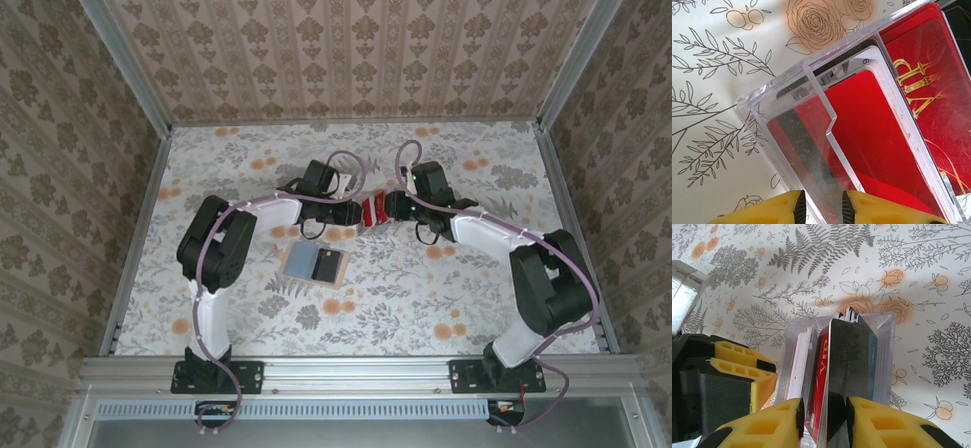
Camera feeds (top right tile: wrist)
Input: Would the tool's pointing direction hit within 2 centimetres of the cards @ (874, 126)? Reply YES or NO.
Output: NO
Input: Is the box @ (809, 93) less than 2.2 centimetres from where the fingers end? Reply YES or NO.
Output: NO
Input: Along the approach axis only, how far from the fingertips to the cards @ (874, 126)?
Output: 0.6 centimetres
